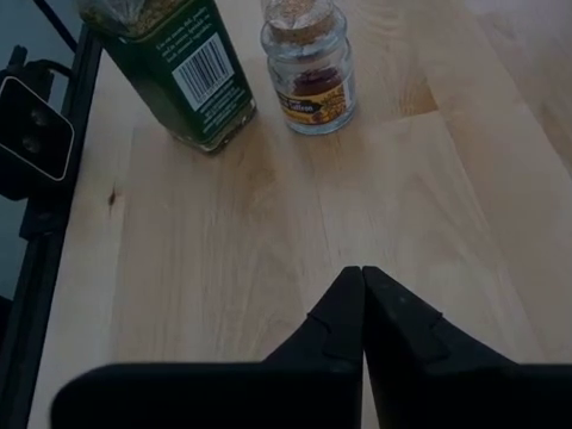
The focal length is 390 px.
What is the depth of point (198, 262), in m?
0.180
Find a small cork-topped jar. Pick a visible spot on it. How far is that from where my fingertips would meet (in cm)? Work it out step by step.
Where the fingertips would meet: pixel (362, 282), depth ≈ 10.9 cm
Small cork-topped jar: pixel (310, 72), depth ≈ 17.6 cm
Forward = object depth - fingertip depth = 17.6 - 10.9 = 6.7 cm
Right of the fingertips ≈ -1.7 cm
Down from the fingertips ≈ -8.4 cm
Distance = √(forward² + right² + down²) = √(6.7² + (-1.7)² + (-8.4)²) = 10.9 cm
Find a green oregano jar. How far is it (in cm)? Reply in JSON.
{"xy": [178, 72], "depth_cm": 17.2}
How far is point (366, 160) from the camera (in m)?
0.194
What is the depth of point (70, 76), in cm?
26.4
